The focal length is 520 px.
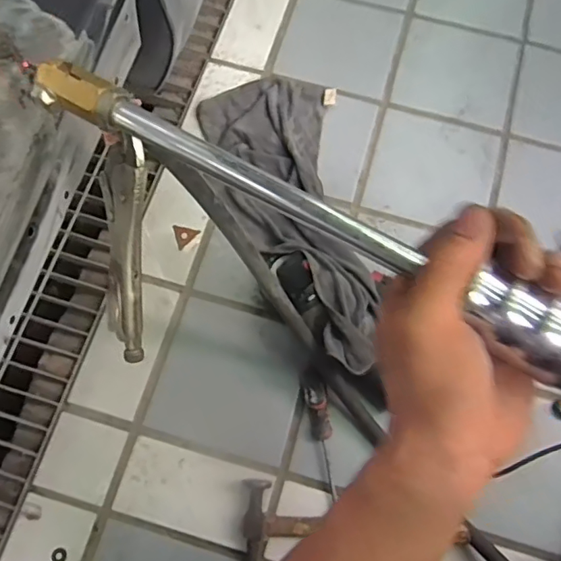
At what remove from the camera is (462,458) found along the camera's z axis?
241mm

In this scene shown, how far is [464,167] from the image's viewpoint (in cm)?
89.4

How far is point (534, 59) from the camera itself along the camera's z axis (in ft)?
3.155

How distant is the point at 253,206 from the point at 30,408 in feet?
1.465

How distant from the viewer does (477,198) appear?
0.893 meters

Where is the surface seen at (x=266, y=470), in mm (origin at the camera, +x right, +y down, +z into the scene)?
(-19, 255, 694)

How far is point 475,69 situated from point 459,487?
88.9 cm

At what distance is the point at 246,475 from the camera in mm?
691

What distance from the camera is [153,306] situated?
797 millimetres

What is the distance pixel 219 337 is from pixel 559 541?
1.733 ft

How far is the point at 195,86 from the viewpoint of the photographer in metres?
0.932

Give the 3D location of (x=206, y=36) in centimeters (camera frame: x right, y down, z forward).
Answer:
(-13.6, -45.0, 98.5)

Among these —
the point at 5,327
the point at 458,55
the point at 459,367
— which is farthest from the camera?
the point at 458,55

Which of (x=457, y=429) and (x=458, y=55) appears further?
(x=458, y=55)

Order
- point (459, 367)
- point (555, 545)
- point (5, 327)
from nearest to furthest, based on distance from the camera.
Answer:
point (459, 367) → point (5, 327) → point (555, 545)

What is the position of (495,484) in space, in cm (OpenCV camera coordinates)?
(29.8, 28.2, 72.0)

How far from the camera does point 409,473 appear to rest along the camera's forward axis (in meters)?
0.246

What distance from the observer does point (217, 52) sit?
3.169ft

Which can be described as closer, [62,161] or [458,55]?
[62,161]

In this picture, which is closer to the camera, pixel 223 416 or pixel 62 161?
pixel 62 161

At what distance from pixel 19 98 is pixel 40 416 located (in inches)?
22.50

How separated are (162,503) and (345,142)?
0.634 meters
